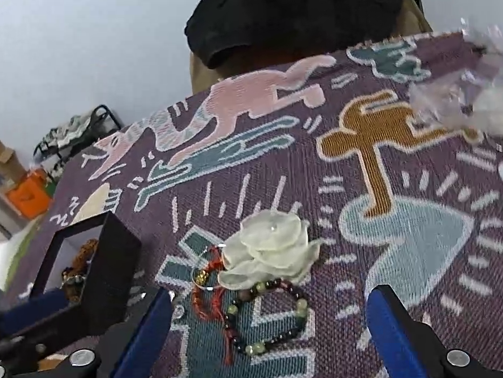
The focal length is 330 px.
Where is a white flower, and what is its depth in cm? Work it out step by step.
Location: (269, 246)
Edges: (223, 254), (320, 240)
Size in the image = sqrt((320 - 223)^2 + (254 - 240)^2) = 98 px
Actual size: about 8.4 cm
Distance from the camera = focal length * actual size / size in the image = 330 * 8.4 / 98 = 28.3 cm
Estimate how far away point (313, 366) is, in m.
0.209
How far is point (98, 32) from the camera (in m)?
1.491
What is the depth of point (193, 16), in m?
0.666
